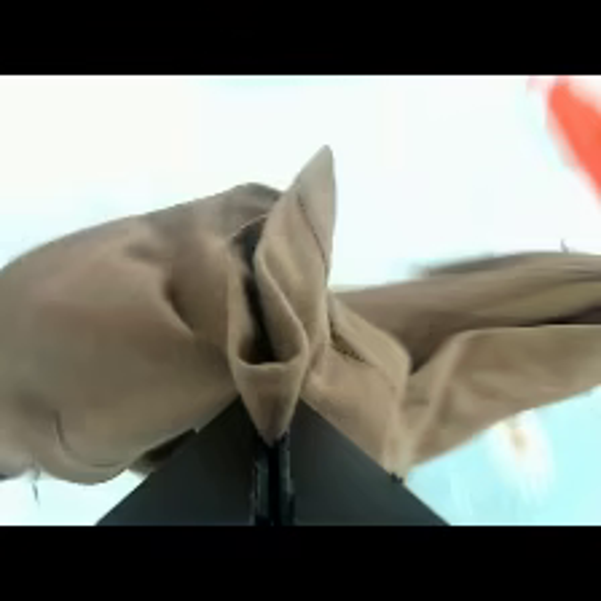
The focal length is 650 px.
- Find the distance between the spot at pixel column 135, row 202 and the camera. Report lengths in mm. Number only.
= 613
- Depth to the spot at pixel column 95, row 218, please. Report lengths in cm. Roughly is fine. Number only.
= 59
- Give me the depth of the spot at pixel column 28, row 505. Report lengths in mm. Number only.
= 472
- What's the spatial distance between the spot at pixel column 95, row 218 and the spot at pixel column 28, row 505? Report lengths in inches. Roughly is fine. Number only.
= 10
